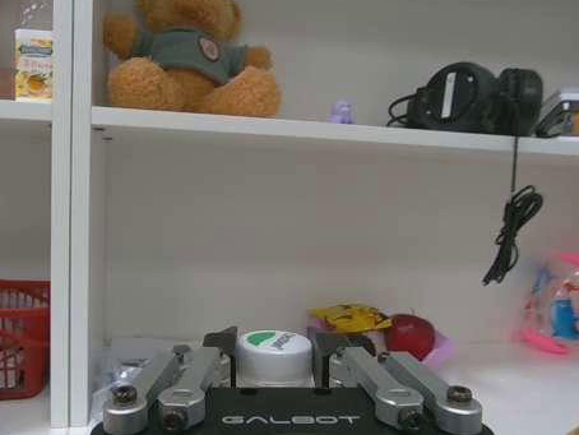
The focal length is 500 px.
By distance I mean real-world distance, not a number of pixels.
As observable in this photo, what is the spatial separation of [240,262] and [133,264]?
0.169m

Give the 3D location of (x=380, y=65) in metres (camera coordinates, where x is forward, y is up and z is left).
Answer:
(0.842, 0.250, -0.149)

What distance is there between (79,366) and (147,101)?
29.6cm

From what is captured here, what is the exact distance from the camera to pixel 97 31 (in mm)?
545

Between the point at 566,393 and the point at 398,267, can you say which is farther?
the point at 398,267

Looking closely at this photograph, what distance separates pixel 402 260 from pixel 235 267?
0.293 m

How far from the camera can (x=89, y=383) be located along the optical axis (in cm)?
53.3

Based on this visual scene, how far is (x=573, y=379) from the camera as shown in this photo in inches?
30.72

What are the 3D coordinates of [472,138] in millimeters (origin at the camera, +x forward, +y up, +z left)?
(626, 96, -221)

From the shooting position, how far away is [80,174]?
502 mm

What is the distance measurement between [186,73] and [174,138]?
0.084m

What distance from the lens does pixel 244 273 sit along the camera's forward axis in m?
0.806

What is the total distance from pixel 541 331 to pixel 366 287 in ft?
1.089

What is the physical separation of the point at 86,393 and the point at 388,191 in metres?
0.567

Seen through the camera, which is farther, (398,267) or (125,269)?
(398,267)

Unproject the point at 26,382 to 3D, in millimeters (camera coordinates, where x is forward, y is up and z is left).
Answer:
(570, -199, 317)

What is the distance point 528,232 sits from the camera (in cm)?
94.3

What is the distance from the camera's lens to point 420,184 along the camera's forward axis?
0.877 meters

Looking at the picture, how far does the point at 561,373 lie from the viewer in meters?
0.803

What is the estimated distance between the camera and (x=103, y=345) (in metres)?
0.717

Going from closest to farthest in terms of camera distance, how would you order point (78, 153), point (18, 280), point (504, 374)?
point (78, 153) → point (18, 280) → point (504, 374)

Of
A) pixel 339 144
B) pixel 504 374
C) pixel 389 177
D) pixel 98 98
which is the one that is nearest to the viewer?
pixel 98 98

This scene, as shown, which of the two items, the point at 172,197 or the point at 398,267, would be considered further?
the point at 398,267
